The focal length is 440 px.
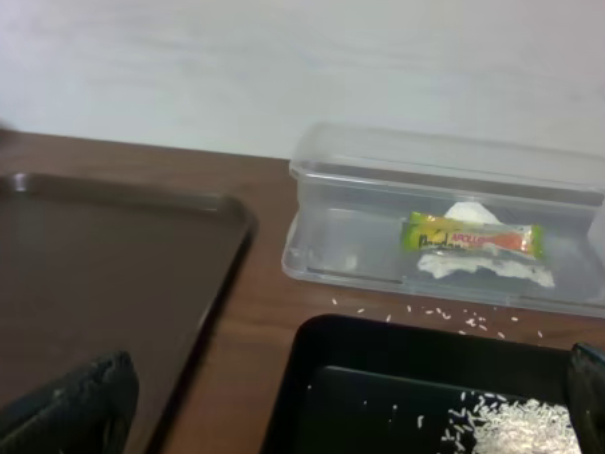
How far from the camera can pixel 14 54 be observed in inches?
23.68

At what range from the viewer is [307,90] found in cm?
56.6

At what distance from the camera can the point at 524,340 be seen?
33.5 cm

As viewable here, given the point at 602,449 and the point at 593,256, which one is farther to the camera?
the point at 593,256

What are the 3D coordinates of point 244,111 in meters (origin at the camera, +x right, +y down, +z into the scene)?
(-0.077, -0.155, 0.594)

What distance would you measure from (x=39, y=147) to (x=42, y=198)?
0.158 m

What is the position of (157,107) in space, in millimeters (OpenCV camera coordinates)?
(-196, -162, 609)

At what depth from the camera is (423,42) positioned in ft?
1.687

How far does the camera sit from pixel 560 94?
52.0cm

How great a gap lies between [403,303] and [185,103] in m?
0.409

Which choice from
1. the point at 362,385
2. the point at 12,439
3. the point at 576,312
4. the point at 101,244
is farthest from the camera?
the point at 101,244

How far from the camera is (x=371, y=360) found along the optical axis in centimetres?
29.7

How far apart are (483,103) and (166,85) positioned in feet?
1.368

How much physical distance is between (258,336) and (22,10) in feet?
1.741

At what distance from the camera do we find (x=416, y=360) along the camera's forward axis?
0.956ft

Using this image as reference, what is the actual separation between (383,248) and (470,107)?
9.81 inches

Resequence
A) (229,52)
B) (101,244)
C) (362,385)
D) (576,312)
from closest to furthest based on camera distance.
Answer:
(362,385) < (576,312) < (101,244) < (229,52)

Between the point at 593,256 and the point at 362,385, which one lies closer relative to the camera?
the point at 362,385

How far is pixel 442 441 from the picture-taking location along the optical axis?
0.847ft

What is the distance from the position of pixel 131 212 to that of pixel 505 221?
404 millimetres

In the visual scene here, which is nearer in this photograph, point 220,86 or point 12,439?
point 12,439

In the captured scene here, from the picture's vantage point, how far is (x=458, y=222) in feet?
1.332

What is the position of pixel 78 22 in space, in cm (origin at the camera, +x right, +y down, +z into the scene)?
(-28.0, -25.7, 56.7)
